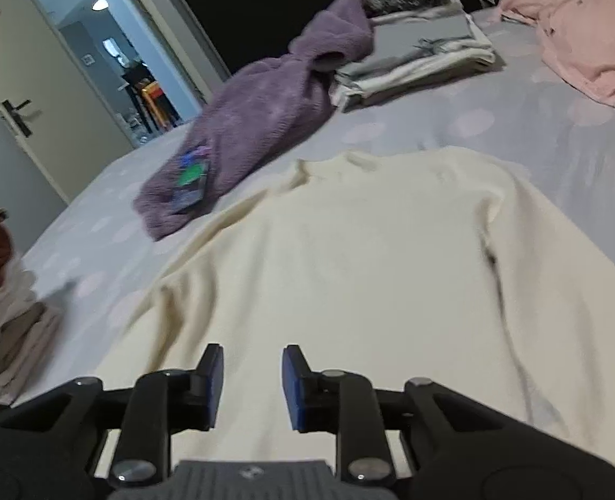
The camera is separated from the spot at (221, 9) by 67.5 inches.
Of the spot at (59, 474) and the spot at (294, 433), the one in front from the camera's view is the spot at (59, 474).
The real-world distance between the spot at (526, 345) and the spot at (240, 436) is approximately 8.6 inches.
The range from the camera to the spot at (118, 128) is 94.8 inches.
Along the camera's viewing axis, the spot at (240, 436) is 11.3 inches out.
